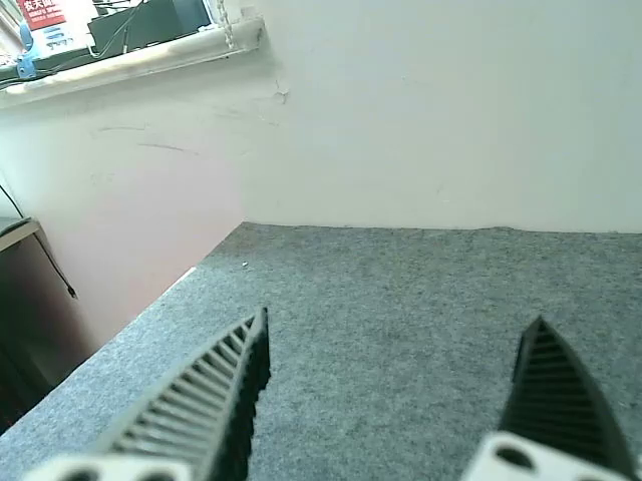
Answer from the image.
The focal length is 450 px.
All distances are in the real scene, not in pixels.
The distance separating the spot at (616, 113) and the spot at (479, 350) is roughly 25.6 cm.
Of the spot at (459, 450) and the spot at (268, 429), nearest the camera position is the spot at (459, 450).
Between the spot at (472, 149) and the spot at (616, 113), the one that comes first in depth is the spot at (616, 113).
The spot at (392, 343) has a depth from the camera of 39.8 cm.
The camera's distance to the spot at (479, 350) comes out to 36.8 cm.
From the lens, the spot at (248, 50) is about 54.5 cm away.
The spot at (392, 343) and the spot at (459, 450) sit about 11.4 cm from each other.
